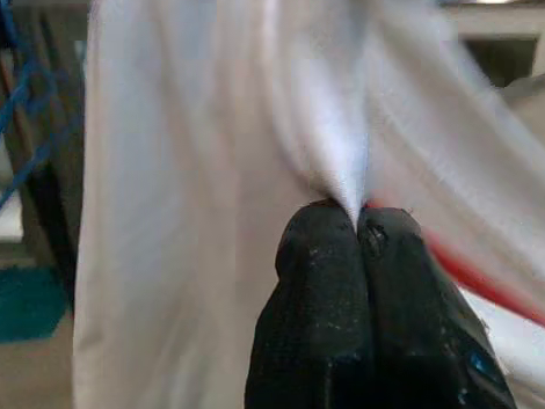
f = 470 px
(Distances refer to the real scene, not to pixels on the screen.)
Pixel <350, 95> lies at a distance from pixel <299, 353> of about 2 inches.
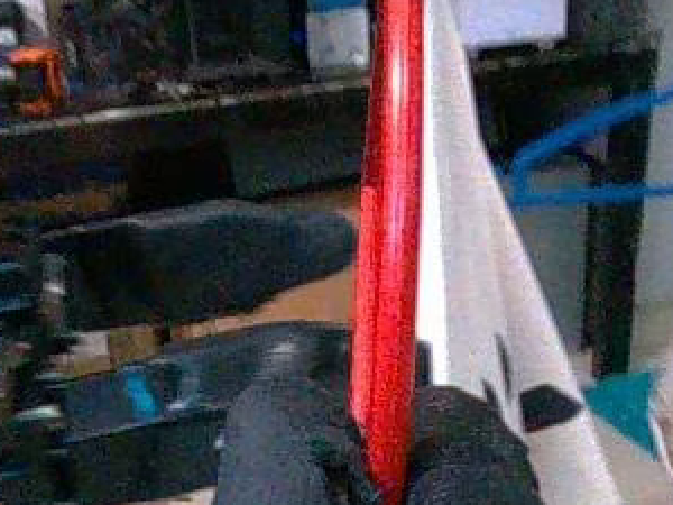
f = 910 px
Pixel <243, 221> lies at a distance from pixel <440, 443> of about 5 inches.
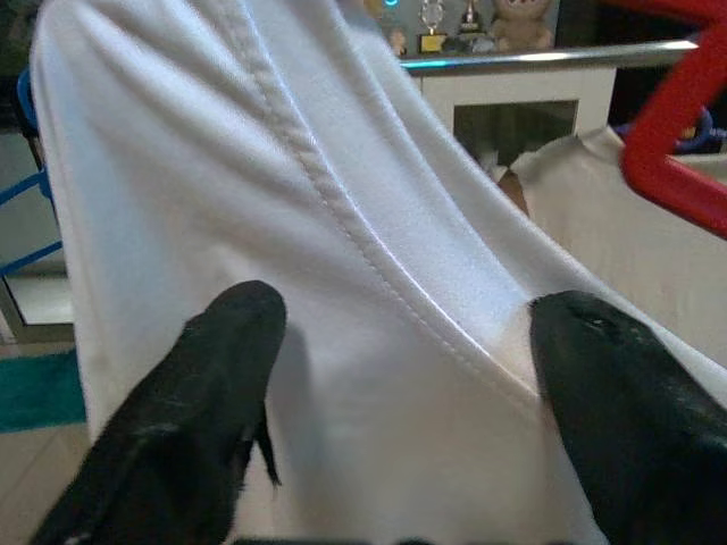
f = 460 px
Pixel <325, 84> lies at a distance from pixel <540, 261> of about 3 inches.
